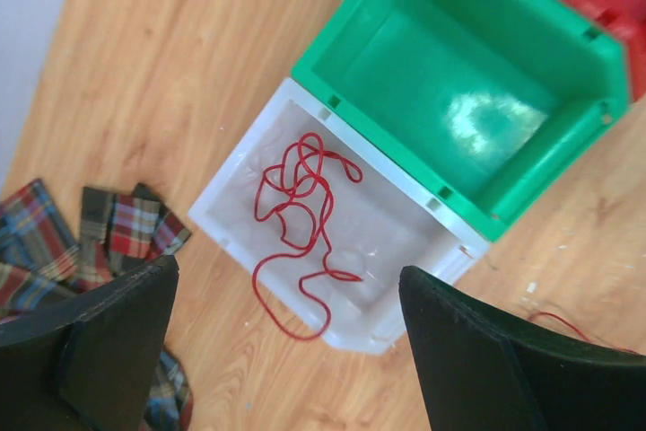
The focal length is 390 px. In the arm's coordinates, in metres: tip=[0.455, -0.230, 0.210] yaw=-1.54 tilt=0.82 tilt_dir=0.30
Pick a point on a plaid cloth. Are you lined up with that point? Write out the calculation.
Plaid cloth: pixel (5, 265)
Where the gripper would land, going straight down: (349, 224)
Gap right in the picture ≈ -0.349 m
Gap up in the picture ≈ -0.057 m
Picture right, in the arm's axes = (cos(yaw), sin(yaw)) = (cos(-1.54), sin(-1.54)) = (0.031, -1.000)
Picture up, in the arm's axes = (-sin(yaw), cos(yaw)) = (1.000, 0.031)
Move = gap right × picture right + gap up × picture up = -0.349 × (0.031, -1.000) + (-0.057) × (1.000, 0.031) = (-0.068, 0.347) m
New position = tip + move = (0.455, -0.230) + (-0.068, 0.347) = (0.387, 0.117) m
Length of the move = √((-0.068)² + 0.347²) = 0.354 m
Lined up (within 0.02 m)? 0.354 ≥ 0.02, so no
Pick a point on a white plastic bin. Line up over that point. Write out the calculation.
White plastic bin: pixel (394, 229)
Where the gripper would land, going straight down: (349, 224)
Gap right in the picture ≈ 0.037 m
Gap up in the picture ≈ -0.003 m
Picture right, in the arm's axes = (cos(yaw), sin(yaw)) = (cos(-1.54), sin(-1.54)) = (0.031, -1.000)
Picture up, in the arm's axes = (-sin(yaw), cos(yaw)) = (1.000, 0.031)
Move = gap right × picture right + gap up × picture up = 0.037 × (0.031, -1.000) + (-0.003) × (1.000, 0.031) = (-0.002, -0.037) m
New position = tip + move = (0.455, -0.230) + (-0.002, -0.037) = (0.453, -0.267) m
Length of the move = √((-0.002)² + (-0.037)²) = 0.037 m
Lined up already (within 0.02 m)? 0.037 ≥ 0.02, so no
